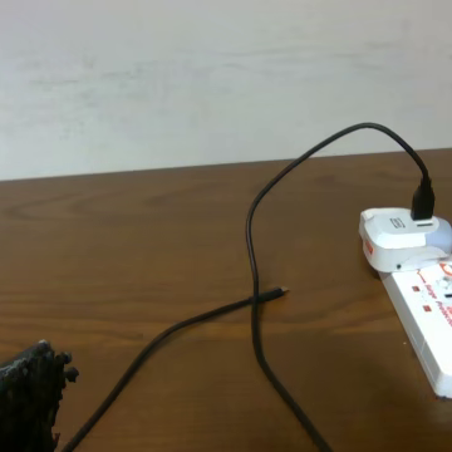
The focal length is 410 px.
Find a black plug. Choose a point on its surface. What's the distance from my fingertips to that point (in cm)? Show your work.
Where the fingertips would meet: at (248, 374), depth ≈ 9.5 cm
Black plug: at (422, 209), depth ≈ 33.7 cm
Forward = object depth − fingertip depth = 33.7 − 9.5 = 24.2 cm
Right of the fingertips ≈ 14.3 cm
Down from the fingertips ≈ -4.8 cm
Total distance = √(forward² + right² + down²) = √(24.2² + 14.3² + (-4.8)²) = 28.5 cm
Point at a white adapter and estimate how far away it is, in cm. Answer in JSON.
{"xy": [442, 305], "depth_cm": 29.3}
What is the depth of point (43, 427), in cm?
8.8
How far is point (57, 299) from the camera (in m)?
0.377
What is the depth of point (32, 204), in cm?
55.1
